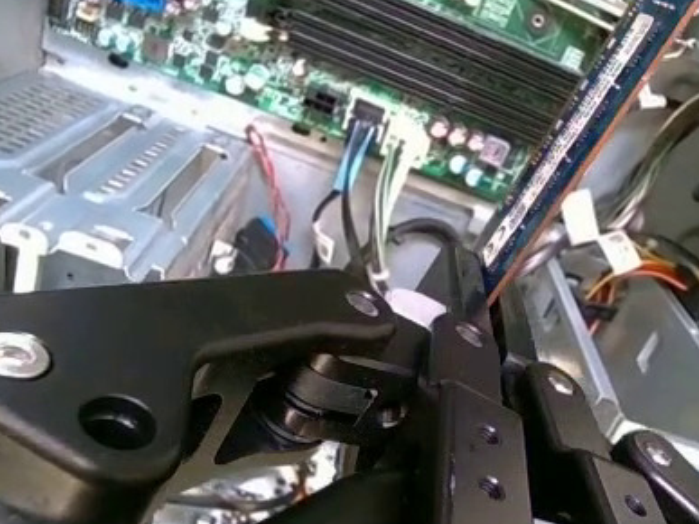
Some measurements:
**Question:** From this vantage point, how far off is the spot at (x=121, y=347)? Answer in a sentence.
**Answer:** The distance between the lens and the spot at (x=121, y=347) is 81 millimetres.

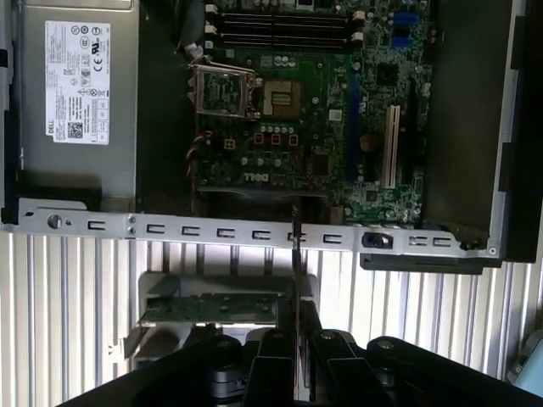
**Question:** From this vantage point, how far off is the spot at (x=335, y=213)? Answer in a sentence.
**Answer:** The distance between the lens and the spot at (x=335, y=213) is 343 millimetres.

